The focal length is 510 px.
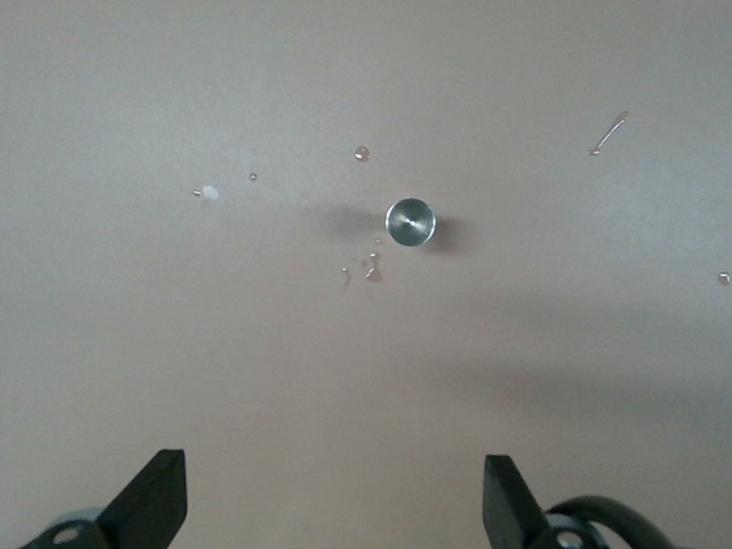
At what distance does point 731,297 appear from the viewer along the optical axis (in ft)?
1.980

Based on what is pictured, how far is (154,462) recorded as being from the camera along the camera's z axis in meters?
0.144

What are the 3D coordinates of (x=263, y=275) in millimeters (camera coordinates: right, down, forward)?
(-128, 1, 631)

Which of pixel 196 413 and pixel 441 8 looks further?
pixel 196 413

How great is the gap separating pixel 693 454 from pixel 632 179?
0.354m

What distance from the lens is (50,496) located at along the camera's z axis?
26.79 inches

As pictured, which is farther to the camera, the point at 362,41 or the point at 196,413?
the point at 196,413

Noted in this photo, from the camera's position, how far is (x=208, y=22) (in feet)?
1.976

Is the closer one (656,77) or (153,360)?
(656,77)

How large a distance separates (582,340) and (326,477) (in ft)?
1.214

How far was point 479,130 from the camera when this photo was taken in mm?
599

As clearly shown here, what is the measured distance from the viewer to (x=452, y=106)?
598 mm

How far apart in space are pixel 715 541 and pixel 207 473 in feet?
2.186

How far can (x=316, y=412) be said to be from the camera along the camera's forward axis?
2.121 feet

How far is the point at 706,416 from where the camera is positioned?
62.0 cm

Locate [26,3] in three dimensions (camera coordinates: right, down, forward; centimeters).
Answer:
(-40.5, -32.4, 61.1)

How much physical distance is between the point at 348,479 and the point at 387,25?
1.842 feet
